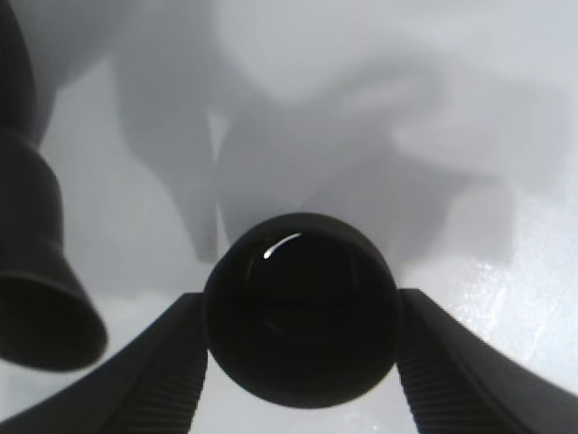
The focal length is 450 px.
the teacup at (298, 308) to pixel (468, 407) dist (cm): 7.7
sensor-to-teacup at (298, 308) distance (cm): 15.1
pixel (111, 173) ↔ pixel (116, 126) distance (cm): 1.5
